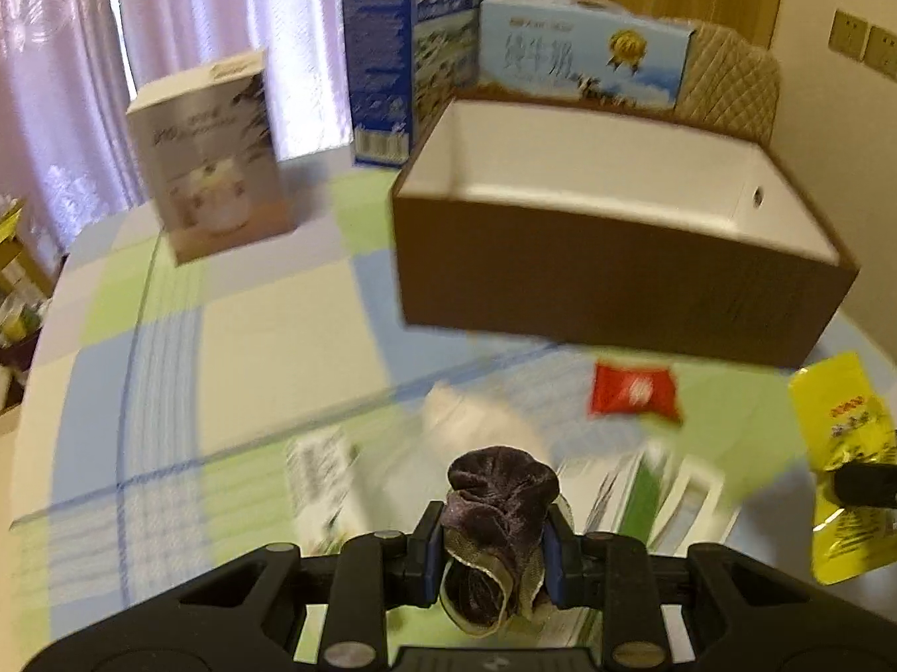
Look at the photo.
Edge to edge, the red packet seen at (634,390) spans 34 mm.
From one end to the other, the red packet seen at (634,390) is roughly 62 mm.
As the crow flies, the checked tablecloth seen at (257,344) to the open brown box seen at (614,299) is 276 mm.
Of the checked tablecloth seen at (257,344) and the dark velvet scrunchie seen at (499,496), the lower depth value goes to the dark velvet scrunchie.
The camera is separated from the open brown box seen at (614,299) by 336 mm.
